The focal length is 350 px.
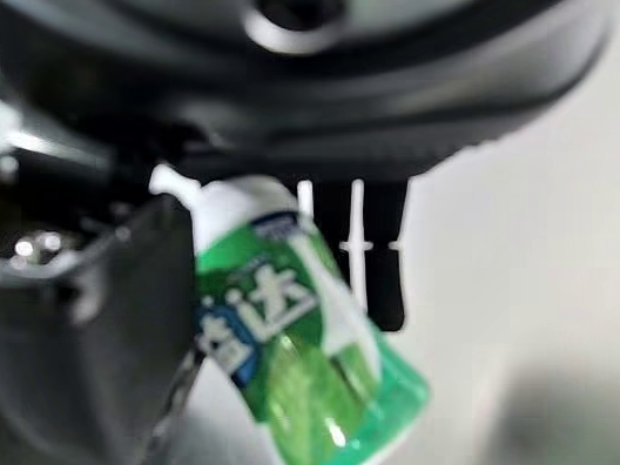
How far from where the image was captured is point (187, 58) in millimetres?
48

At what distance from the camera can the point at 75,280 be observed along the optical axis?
51 mm

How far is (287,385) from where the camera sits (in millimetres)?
83

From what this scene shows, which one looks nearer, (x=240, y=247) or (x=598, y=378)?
(x=240, y=247)

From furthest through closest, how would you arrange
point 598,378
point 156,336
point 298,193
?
point 598,378 → point 298,193 → point 156,336

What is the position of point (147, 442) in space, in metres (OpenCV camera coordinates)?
(-0.035, 0.046, 0.075)

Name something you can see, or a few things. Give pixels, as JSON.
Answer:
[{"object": "green plastic bottle", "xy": [298, 356]}]

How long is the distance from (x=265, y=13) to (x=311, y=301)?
0.198 ft

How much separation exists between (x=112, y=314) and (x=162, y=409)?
0.104ft

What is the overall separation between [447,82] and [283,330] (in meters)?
0.06

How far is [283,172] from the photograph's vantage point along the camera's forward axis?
8.6 cm

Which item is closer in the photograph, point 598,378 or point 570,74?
point 570,74

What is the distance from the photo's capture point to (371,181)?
9.6cm

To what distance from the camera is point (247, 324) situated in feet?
0.28

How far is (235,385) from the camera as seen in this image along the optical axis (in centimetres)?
8.5

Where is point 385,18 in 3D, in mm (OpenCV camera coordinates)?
(10, -28, 49)

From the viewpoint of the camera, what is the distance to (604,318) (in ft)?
0.68

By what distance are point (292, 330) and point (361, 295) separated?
0.159 feet
